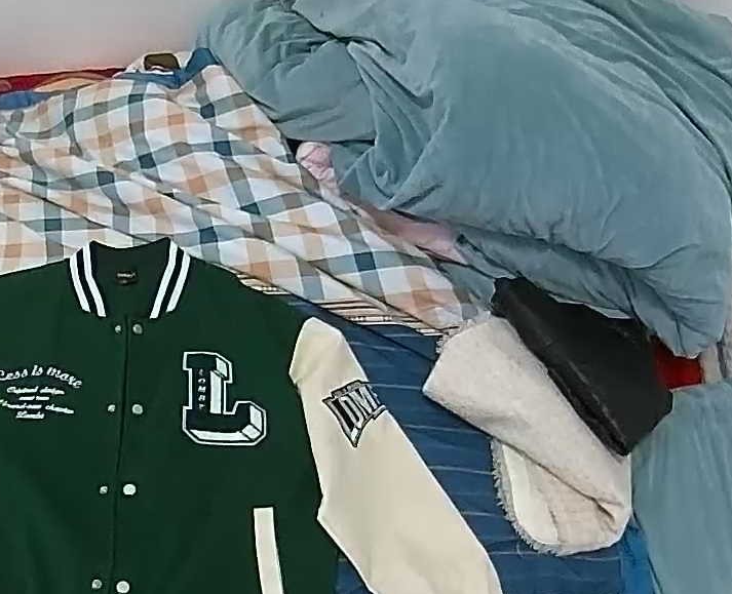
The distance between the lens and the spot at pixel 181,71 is 1158 millimeters.
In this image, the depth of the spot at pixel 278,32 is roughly 1112 millimeters.
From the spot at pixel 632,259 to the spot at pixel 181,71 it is 855 millimeters.
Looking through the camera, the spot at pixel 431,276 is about 1025 millimeters away.
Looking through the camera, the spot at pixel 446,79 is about 896 millimeters away.
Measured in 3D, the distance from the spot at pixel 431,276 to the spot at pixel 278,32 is 525 millimeters.
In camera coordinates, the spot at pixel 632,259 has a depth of 884 millimeters.
